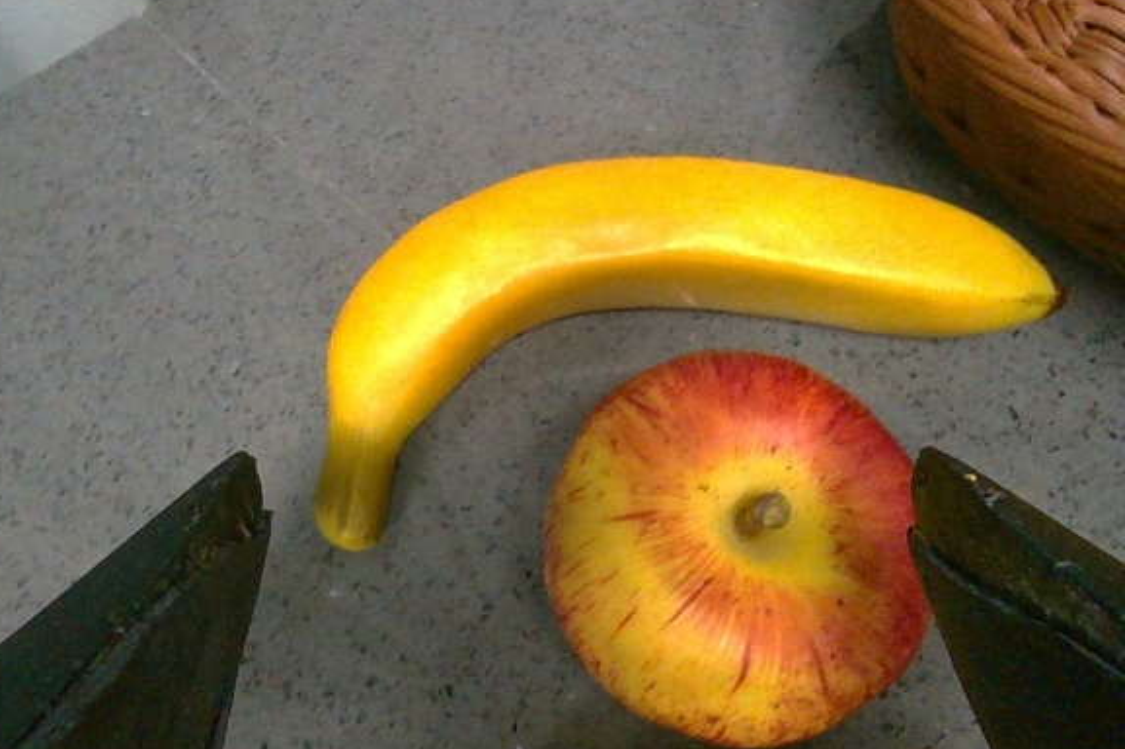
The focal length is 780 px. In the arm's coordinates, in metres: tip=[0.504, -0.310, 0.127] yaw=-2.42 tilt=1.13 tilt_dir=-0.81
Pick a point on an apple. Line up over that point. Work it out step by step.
Apple: at (736, 551)
Where the gripper would land: (576, 526)
Error right in the picture ≈ 0.025 m
Error up in the picture ≈ -0.005 m
Picture right, in the arm's axes = (cos(yaw), sin(yaw)) = (cos(-2.42), sin(-2.42)) = (-0.751, -0.661)
Picture up, in the arm's axes = (-sin(yaw), cos(yaw)) = (0.661, -0.751)
Move = error right · picture right + error up · picture up = 0.025 · (-0.751, -0.661) + (-0.005) · (0.661, -0.751) = (-0.022, -0.013) m
New position = tip + move = (0.504, -0.310) + (-0.022, -0.013) = (0.482, -0.323) m
Length of the move = √((-0.022)² + (-0.013)²) = 0.026 m
Lined up before moving (within 0.02 m)? 0.026 ≥ 0.02, so no
